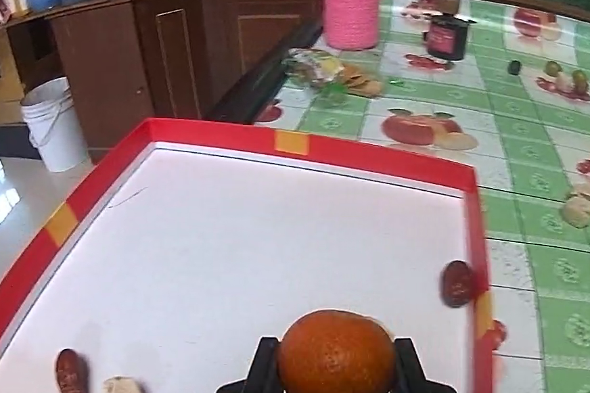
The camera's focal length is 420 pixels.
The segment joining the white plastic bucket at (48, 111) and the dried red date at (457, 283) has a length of 186 centimeters.
